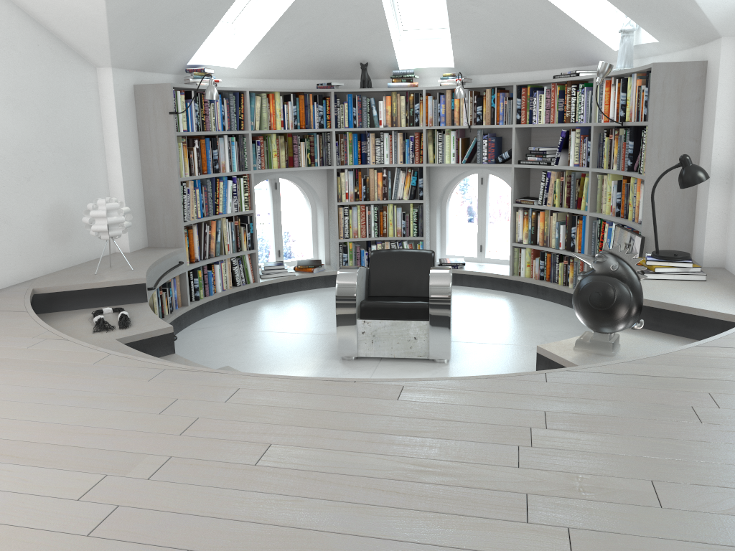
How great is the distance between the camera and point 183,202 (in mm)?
5449

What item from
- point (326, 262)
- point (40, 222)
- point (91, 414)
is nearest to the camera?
point (91, 414)

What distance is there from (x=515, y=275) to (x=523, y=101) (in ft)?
5.57

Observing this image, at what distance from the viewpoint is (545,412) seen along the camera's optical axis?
2.18 m

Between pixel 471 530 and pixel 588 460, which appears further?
pixel 588 460

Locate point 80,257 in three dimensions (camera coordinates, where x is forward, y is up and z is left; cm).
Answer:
(486, -1, 219)

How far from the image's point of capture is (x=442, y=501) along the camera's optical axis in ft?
5.51

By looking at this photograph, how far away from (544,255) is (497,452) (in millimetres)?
4439

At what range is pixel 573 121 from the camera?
559cm

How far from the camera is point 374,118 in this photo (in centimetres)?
657

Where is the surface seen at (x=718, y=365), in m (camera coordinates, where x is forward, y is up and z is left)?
(2.56, -0.44, -1.41)

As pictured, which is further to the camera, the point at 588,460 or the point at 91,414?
the point at 91,414

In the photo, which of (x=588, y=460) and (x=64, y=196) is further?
(x=64, y=196)

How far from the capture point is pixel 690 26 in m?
4.16

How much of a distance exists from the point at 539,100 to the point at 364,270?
7.94 feet

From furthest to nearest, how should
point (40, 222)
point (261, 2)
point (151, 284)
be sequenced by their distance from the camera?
point (261, 2) > point (151, 284) > point (40, 222)

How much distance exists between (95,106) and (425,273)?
290 cm

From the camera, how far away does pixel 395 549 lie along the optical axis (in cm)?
149

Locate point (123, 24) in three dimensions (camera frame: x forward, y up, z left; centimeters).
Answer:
(447, 163, 172)

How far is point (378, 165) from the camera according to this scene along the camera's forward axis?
21.8 ft

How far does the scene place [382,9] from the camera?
584 cm

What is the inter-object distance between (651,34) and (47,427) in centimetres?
468

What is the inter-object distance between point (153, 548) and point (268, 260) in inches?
942
